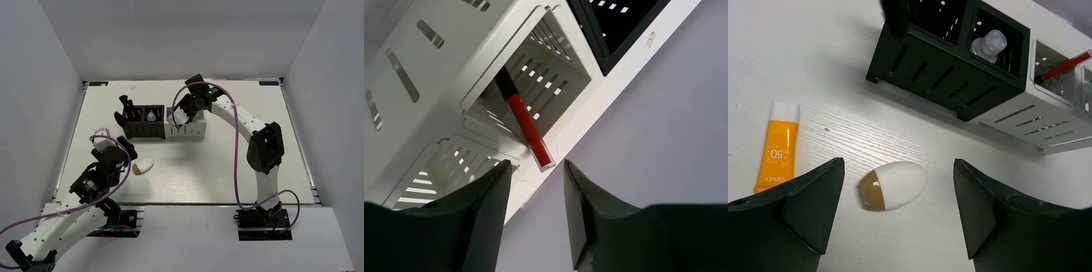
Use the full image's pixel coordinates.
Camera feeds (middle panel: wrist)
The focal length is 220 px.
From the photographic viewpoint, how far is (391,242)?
0.04m

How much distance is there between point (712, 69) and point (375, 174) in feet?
1.80

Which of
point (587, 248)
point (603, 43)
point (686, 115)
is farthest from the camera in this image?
point (686, 115)

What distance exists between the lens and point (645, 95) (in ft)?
1.57

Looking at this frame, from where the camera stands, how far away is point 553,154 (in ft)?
1.52

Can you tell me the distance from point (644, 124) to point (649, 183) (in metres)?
0.12

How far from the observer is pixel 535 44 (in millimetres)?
211

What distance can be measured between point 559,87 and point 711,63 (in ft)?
1.37

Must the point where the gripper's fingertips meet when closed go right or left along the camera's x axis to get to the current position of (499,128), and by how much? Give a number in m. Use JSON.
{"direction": "left", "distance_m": 0.027}

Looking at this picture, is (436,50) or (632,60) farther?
(632,60)

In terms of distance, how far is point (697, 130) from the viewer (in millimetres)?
413

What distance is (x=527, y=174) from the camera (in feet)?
1.47

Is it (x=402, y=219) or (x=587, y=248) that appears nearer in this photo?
(x=402, y=219)

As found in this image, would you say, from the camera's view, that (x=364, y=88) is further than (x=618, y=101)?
No

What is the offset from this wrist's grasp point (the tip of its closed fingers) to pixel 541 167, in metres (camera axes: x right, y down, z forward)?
(0.003, 0.006, 0.023)

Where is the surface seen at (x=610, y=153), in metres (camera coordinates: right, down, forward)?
(0.139, 0.030, 0.478)

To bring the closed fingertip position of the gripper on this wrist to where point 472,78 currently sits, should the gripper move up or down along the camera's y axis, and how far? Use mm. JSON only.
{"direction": "up", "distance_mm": 48}

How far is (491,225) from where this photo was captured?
9.7 centimetres

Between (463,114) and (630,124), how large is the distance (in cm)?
42.0

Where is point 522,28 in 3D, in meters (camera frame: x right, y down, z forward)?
(-0.012, -0.057, 0.113)

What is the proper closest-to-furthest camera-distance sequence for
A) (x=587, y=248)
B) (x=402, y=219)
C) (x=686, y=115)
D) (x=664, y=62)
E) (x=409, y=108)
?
(x=402, y=219) < (x=587, y=248) < (x=409, y=108) < (x=686, y=115) < (x=664, y=62)

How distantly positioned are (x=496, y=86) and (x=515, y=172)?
0.10 meters

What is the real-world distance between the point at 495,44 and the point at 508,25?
11mm

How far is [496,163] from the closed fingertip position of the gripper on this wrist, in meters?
0.06

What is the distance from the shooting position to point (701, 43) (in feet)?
1.50

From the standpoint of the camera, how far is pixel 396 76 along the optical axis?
14.2 cm

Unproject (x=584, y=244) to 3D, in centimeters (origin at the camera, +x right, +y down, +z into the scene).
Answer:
(1.2, 3.5, 7.2)
